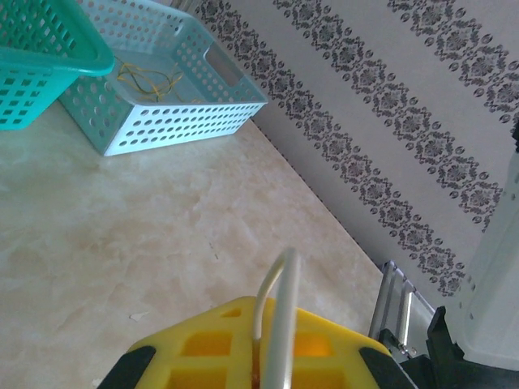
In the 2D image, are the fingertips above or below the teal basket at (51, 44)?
In the 2D image, the fingertips are below the teal basket at (51, 44).
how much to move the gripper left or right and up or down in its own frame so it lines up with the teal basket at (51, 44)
It's 17.9 centimeters left and 7.1 centimeters up in the gripper's frame.
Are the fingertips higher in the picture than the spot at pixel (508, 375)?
Yes.
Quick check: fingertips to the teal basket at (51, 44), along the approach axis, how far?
Approximately 23.4 centimeters.
